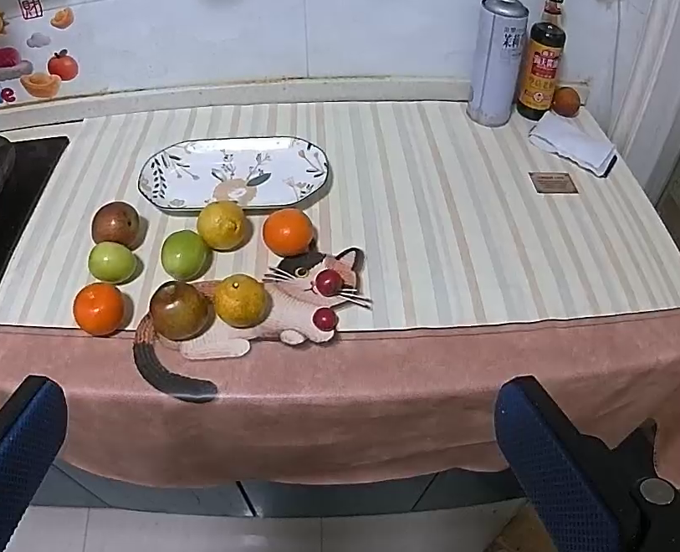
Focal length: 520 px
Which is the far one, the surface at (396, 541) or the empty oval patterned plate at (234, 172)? the surface at (396, 541)
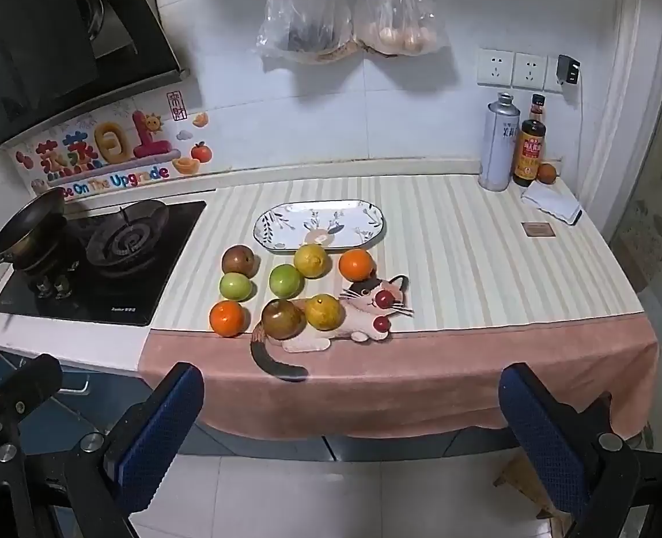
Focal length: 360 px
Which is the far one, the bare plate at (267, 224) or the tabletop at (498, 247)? the bare plate
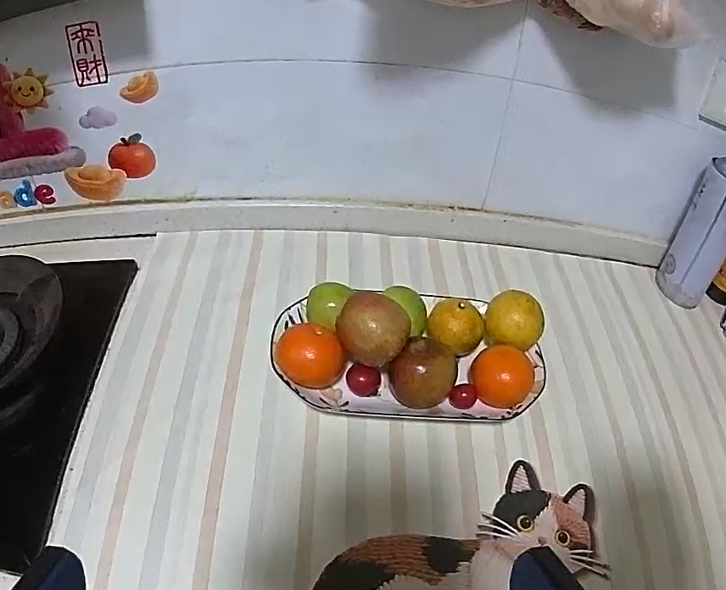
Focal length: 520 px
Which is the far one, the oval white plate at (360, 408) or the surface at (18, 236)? the surface at (18, 236)
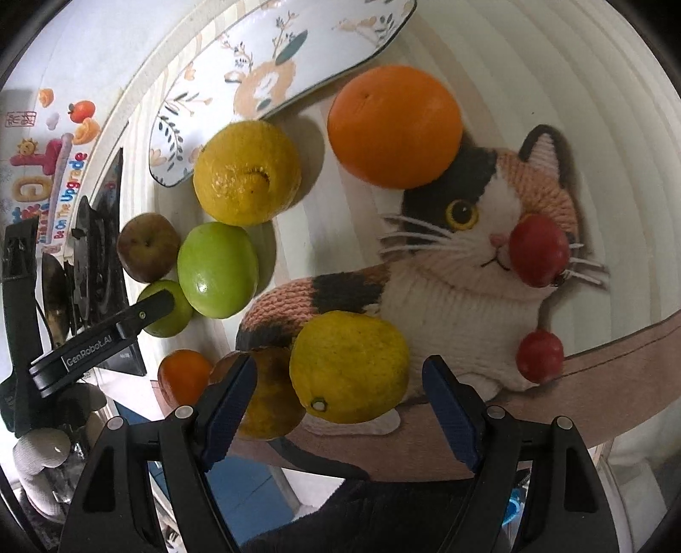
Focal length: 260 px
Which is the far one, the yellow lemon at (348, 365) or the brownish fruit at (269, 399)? the brownish fruit
